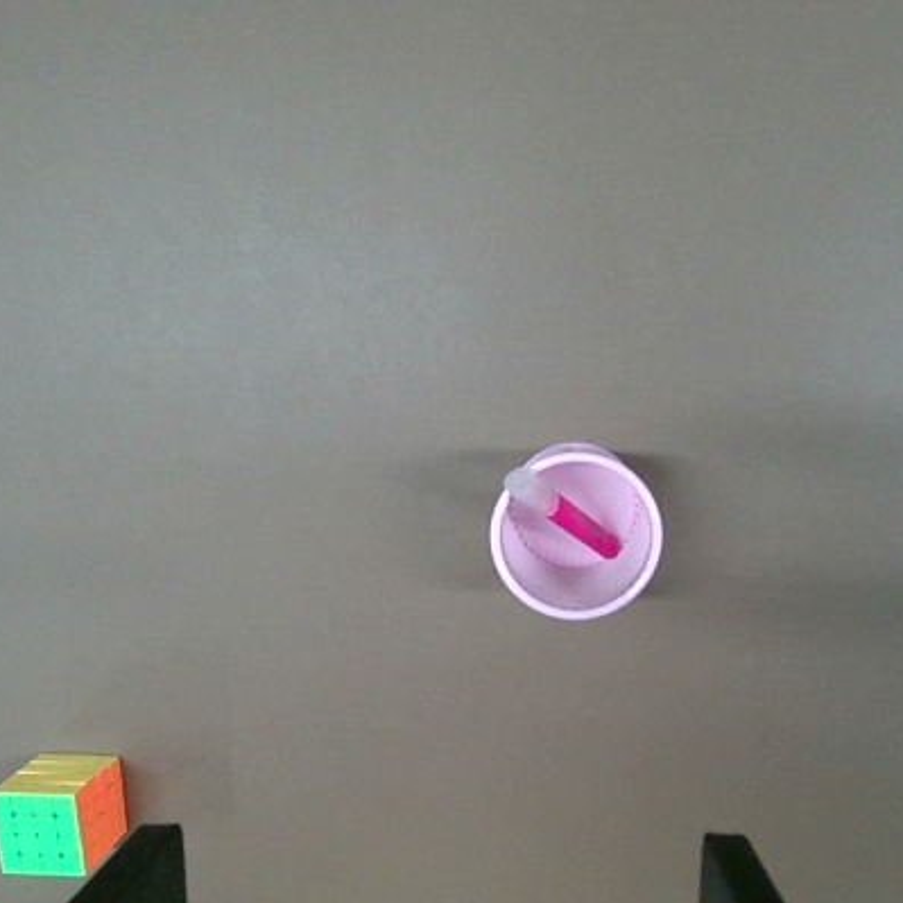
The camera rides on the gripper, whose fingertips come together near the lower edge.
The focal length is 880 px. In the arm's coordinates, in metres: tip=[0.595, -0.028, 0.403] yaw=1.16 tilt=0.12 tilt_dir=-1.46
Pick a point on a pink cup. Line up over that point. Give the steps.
Pink cup: at (548, 566)
Spot straight below the gripper: (544, 558)
Gap right in the image: about 0.003 m
Gap up in the image: about -0.004 m
Image right, in the arm's axes = (cos(yaw), sin(yaw)) = (cos(1.16), sin(1.16)) = (0.399, 0.917)
Image up, in the arm's axes = (-sin(yaw), cos(yaw)) = (-0.917, 0.399)
Move = gap right * image right + gap up * image up = 0.003 * (0.399, 0.917) + (-0.004) * (-0.917, 0.399) = (0.005, 0.001) m
New position = tip + move = (0.595, -0.028) + (0.005, 0.001) = (0.600, -0.027) m
Length of the move = sqrt(0.005^2 + 0.001^2) = 0.005 m
Lined up already (within 0.02 m)? 0.005 < 0.02, so yes
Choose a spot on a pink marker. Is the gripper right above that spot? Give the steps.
Pink marker: at (528, 487)
Spot straight below the gripper: (544, 558)
Gap right in the image: about -0.003 m
Gap up in the image: about 0.053 m
Image right, in the arm's axes = (cos(yaw), sin(yaw)) = (cos(1.16), sin(1.16)) = (0.399, 0.917)
Image up, in the arm's axes = (-sin(yaw), cos(yaw)) = (-0.917, 0.399)
Move = gap right * image right + gap up * image up = -0.003 * (0.399, 0.917) + 0.053 * (-0.917, 0.399) = (-0.050, 0.018) m
New position = tip + move = (0.595, -0.028) + (-0.050, 0.018) = (0.545, -0.010) m
Length of the move = sqrt((-0.050)^2 + 0.018^2) = 0.053 m
Lined up (within 0.02 m)? 0.053 >= 0.02, so no
